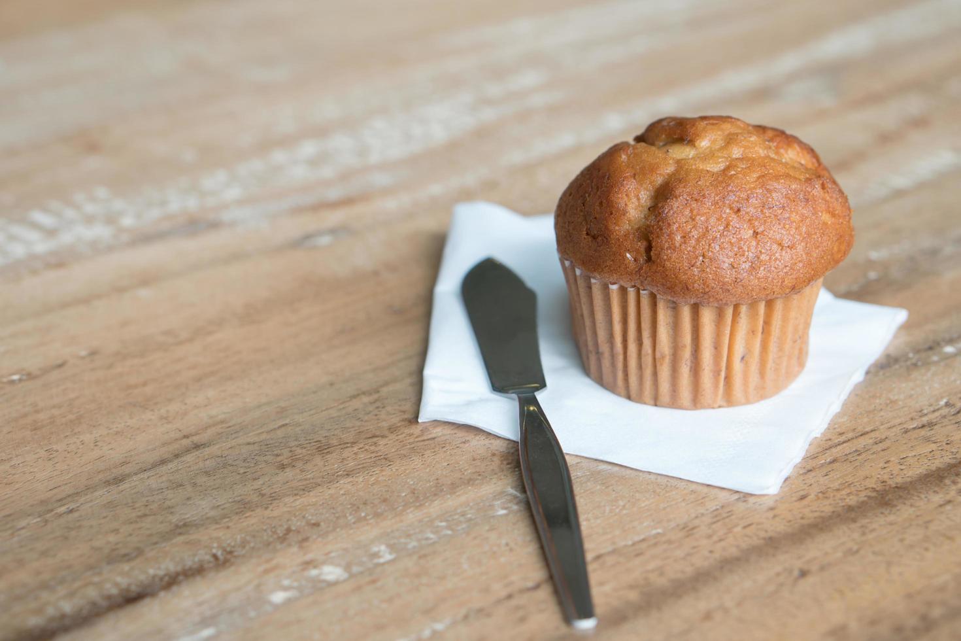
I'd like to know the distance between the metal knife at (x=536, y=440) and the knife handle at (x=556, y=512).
That's roughly 2.9 centimetres.

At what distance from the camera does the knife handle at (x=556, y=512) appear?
The camera is 34.7 centimetres from the knife handle at (x=556, y=512).

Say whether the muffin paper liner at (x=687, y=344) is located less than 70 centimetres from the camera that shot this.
Yes

